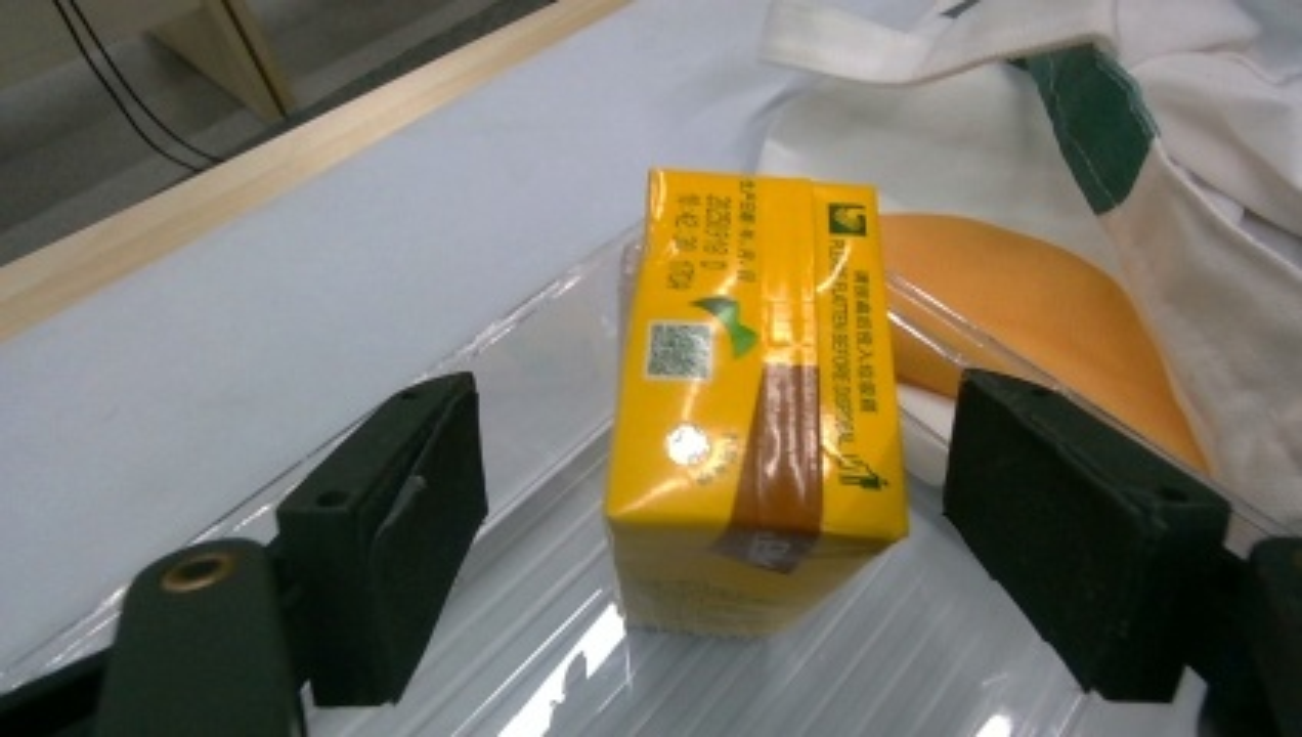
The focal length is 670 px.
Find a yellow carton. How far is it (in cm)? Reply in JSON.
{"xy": [756, 505], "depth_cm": 9.4}
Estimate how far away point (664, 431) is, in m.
0.099
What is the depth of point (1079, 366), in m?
0.175
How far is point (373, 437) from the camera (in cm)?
7.9
